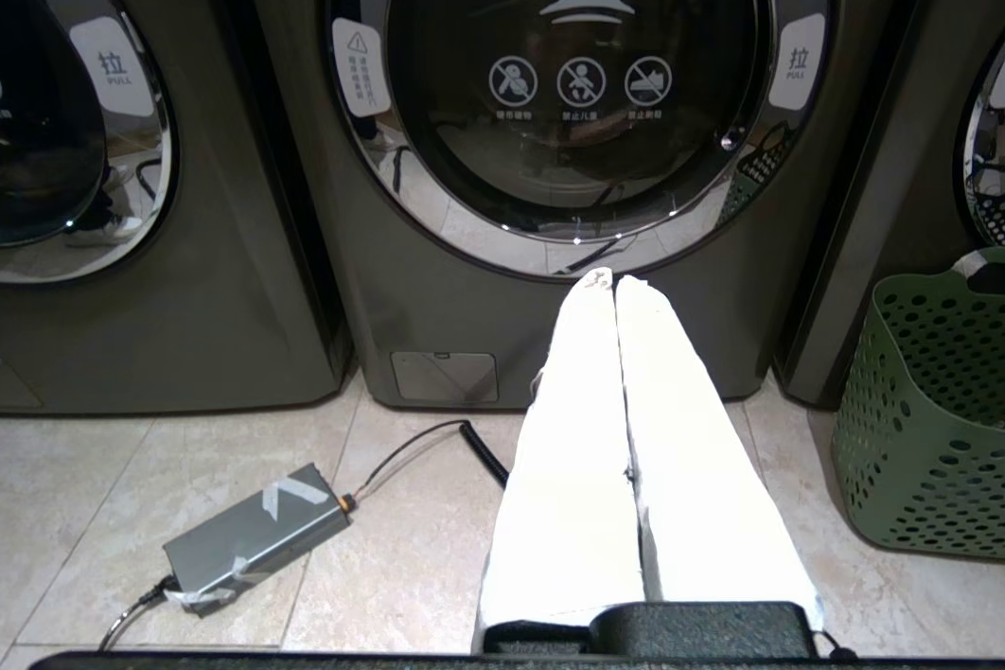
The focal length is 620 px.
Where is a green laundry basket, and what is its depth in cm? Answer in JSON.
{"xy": [958, 479], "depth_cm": 70.6}
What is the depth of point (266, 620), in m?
0.787
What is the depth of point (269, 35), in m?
0.644
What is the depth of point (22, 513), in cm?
89.8
